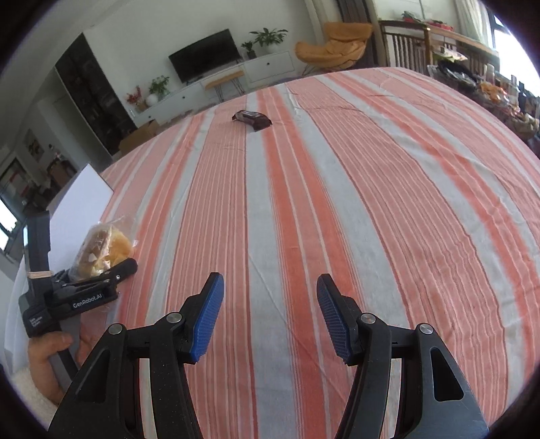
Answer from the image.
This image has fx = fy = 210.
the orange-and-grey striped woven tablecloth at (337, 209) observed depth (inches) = 7
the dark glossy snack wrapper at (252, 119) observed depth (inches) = 13
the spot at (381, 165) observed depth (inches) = 8
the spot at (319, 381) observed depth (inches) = 4
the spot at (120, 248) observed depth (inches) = 8
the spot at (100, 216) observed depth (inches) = 13
